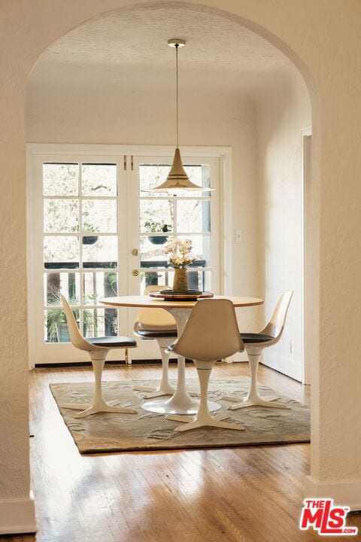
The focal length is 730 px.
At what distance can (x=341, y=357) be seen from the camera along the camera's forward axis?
10.6 ft

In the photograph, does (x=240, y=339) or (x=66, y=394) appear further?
(x=66, y=394)

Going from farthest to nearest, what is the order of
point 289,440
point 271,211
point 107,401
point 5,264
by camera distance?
point 271,211 > point 107,401 > point 289,440 > point 5,264

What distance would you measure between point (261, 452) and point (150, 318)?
6.71ft

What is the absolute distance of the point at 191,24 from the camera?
4949mm

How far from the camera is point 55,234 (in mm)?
6965

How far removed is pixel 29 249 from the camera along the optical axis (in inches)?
272

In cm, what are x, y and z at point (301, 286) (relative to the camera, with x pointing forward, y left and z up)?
(610, -101, -13)

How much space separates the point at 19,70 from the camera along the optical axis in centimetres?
288

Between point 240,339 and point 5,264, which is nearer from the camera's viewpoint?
point 5,264

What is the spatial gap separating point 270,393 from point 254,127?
2.87m

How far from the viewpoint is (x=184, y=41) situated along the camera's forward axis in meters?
5.34

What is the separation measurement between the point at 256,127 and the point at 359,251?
4.25 meters

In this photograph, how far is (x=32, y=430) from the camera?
4.52 m

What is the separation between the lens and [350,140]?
3.18 meters

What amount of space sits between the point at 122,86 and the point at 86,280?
6.12ft

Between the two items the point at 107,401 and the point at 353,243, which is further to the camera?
the point at 107,401

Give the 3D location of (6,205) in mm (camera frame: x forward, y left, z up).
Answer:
(2904, 692, 262)

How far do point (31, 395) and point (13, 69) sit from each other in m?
3.30

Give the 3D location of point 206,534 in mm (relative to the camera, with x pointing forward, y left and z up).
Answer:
(2873, -102, -1037)

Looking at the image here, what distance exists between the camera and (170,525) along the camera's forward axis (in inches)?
117

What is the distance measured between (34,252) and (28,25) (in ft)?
13.7

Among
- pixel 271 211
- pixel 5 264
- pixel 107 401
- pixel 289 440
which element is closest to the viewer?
pixel 5 264
